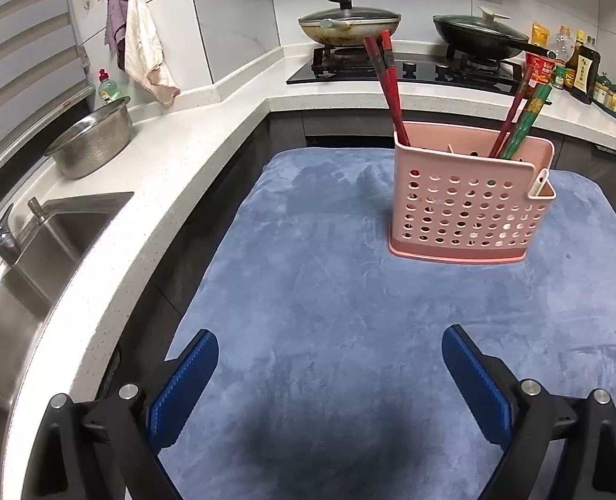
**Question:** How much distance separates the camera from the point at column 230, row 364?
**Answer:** The point at column 230, row 364 sits about 11.0 in away.

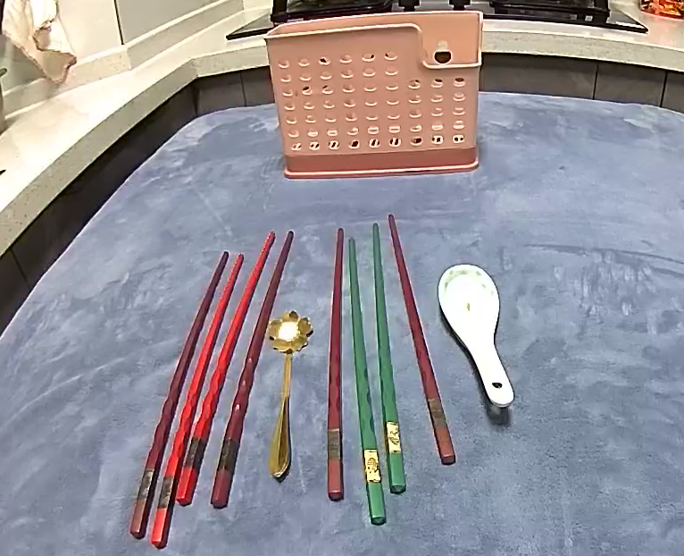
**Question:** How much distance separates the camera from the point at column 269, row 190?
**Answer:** The point at column 269, row 190 sits about 21.1 in away.

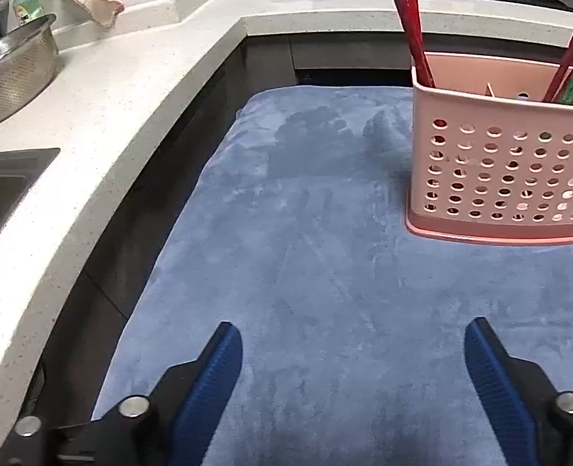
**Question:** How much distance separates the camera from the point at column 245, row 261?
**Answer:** The point at column 245, row 261 sits about 14.0 in away.

